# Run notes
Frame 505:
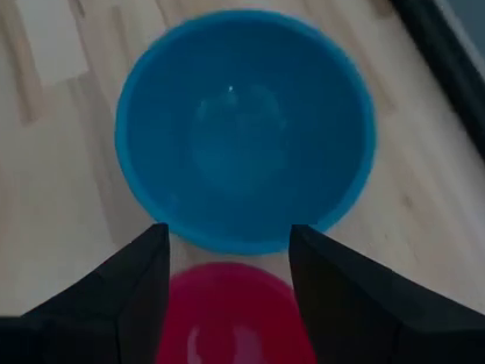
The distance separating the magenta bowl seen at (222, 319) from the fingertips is 161 mm.
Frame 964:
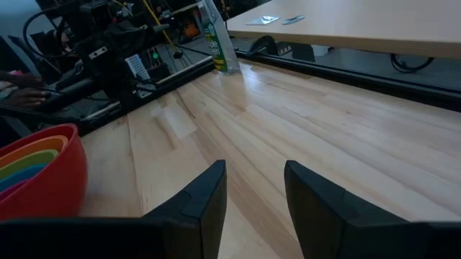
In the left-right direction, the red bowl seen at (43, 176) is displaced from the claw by 239 mm left.
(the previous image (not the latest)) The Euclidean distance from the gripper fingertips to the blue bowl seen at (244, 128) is 177 mm.
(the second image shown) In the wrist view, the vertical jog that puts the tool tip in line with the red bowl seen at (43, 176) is 96 mm down.
